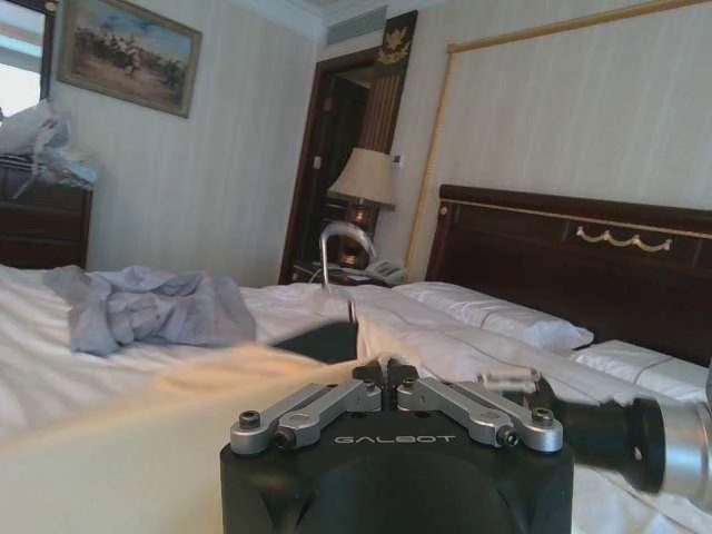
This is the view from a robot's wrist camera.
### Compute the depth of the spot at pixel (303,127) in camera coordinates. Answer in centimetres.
The depth of the spot at pixel (303,127) is 374.5 cm.

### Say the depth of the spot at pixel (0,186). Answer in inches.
Seen from the camera, the spot at pixel (0,186) lies at a depth of 89.3 in.

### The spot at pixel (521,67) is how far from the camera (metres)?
The depth of the spot at pixel (521,67) is 2.169 m.

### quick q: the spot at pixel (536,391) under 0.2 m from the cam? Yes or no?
no

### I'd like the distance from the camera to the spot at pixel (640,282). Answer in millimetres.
The range from the camera to the spot at pixel (640,282) is 1663 mm.

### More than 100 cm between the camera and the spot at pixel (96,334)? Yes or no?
no

